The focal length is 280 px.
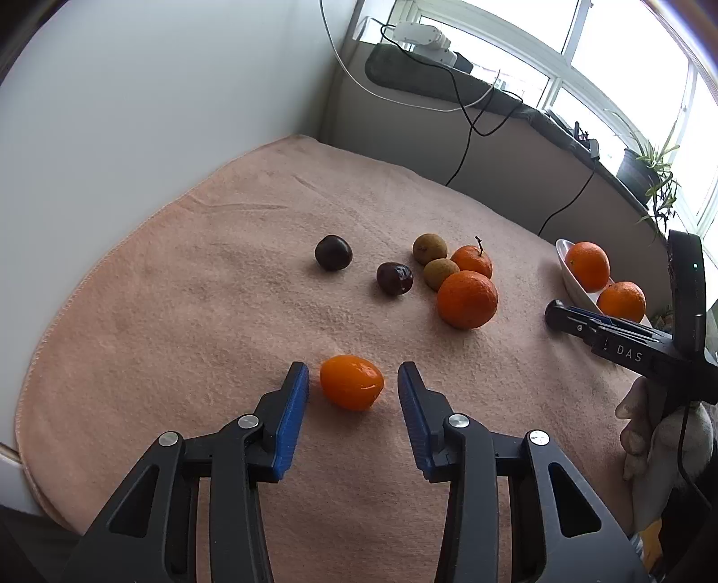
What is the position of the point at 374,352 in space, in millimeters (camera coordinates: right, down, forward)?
(11, 29, 148)

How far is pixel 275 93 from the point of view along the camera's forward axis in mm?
249

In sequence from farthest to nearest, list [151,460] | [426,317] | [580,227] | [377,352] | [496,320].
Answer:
[580,227] → [496,320] → [426,317] → [377,352] → [151,460]

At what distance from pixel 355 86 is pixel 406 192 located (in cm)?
28.6

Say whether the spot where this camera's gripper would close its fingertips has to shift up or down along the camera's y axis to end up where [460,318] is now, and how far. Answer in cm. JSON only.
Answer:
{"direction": "up", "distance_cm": 2.2}

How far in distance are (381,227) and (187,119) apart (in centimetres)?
18.8

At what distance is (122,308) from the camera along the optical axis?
113 millimetres

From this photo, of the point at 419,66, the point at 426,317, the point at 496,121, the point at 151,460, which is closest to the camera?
the point at 151,460

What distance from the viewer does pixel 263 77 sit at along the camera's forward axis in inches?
8.14

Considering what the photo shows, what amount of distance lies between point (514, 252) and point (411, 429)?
0.922 feet

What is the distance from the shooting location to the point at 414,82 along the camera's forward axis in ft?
1.201

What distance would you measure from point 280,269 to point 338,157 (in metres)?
0.232

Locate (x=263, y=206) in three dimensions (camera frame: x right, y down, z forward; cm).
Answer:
(-7.6, -7.8, 21.4)

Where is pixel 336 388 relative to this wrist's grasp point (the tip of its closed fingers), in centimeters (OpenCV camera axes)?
(-0.7, 0.3, -1.8)

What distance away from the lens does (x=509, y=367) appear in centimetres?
16.3

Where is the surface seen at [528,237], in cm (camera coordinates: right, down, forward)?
(25.8, -8.9, 34.1)

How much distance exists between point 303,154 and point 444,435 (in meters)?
0.336

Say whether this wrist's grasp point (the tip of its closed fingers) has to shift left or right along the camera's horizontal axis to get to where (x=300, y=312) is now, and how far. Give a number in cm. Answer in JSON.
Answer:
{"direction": "left", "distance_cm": 2.9}

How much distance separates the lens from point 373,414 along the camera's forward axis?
0.398 ft

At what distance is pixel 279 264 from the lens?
0.172m

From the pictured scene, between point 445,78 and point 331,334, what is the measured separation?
19.01 inches

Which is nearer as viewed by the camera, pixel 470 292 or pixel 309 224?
pixel 470 292

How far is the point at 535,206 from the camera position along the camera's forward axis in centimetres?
45.4

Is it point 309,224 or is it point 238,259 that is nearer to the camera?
point 238,259

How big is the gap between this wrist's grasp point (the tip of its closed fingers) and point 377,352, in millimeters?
22

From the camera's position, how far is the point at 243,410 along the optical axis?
0.106m

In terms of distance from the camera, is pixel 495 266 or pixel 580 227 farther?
pixel 580 227
